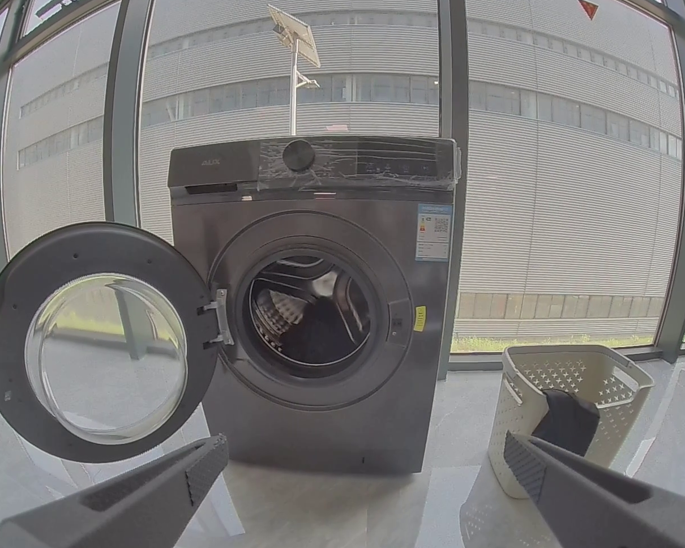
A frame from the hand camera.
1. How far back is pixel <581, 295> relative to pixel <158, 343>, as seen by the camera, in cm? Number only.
67.6
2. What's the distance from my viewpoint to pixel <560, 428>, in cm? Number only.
44.5
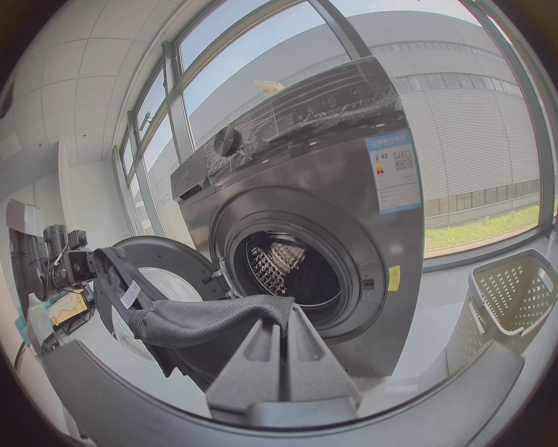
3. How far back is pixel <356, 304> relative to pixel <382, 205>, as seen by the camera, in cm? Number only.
7.9
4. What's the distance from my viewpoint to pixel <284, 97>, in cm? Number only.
20.1
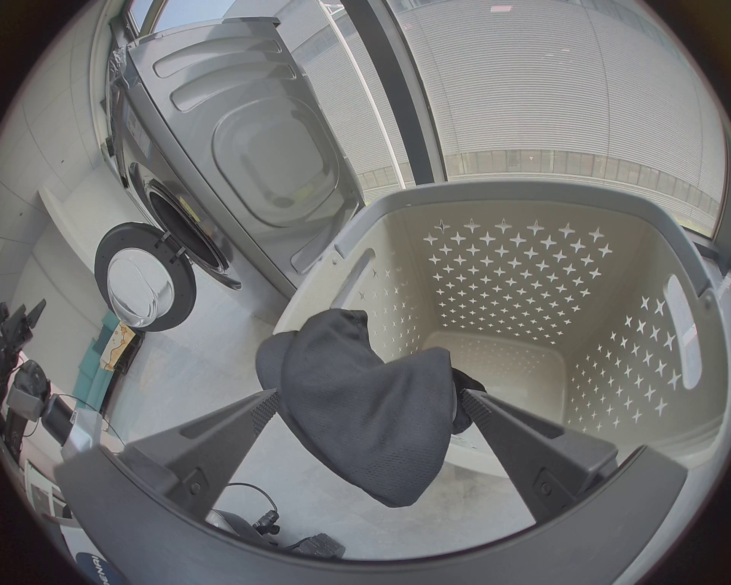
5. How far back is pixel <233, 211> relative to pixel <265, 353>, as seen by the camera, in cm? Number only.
14.2
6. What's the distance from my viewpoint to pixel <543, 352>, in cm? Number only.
31.6
